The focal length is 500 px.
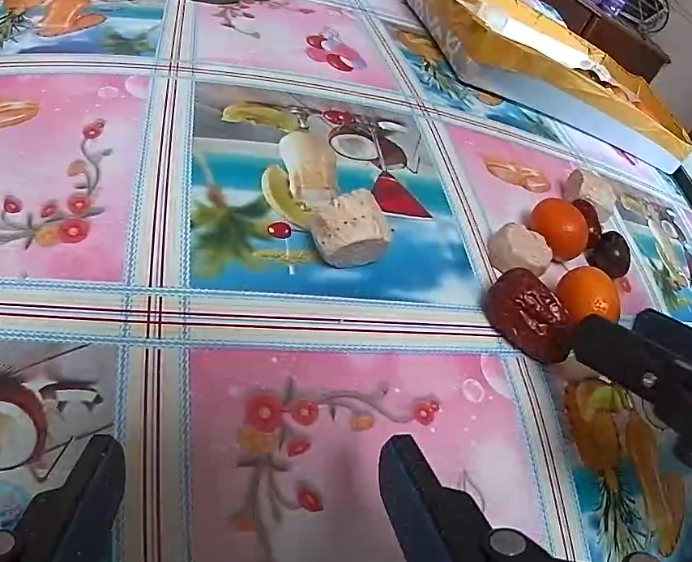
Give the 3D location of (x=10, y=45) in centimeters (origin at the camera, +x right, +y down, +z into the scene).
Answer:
(-17.9, -13.8, 21.0)

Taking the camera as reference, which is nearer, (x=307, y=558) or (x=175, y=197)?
(x=307, y=558)

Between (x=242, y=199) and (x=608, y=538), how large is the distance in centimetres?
20.7

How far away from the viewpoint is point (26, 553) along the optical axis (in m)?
0.062

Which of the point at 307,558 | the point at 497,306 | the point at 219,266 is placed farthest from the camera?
the point at 497,306

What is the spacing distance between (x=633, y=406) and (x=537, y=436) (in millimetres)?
76

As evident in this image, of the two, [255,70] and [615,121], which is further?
[615,121]

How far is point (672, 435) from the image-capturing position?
0.705ft

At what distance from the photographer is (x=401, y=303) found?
0.193m

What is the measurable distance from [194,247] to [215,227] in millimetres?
13

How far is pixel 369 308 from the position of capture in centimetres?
18.6

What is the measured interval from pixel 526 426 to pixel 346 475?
0.263 ft

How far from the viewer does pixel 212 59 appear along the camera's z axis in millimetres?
252

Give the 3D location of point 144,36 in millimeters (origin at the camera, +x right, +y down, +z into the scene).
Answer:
(-111, -146, 249)

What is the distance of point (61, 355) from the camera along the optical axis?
5.20 inches

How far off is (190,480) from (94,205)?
0.358ft

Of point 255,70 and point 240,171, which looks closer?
point 240,171

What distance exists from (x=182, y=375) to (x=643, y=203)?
0.377 m

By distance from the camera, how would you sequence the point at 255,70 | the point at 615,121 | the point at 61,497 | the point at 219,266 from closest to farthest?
the point at 61,497 < the point at 219,266 < the point at 255,70 < the point at 615,121

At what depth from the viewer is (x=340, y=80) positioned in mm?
279

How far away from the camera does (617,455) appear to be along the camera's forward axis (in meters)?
0.192

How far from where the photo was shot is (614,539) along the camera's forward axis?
165 mm

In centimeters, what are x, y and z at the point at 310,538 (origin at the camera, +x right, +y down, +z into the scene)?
(-0.8, 7.3, 12.9)
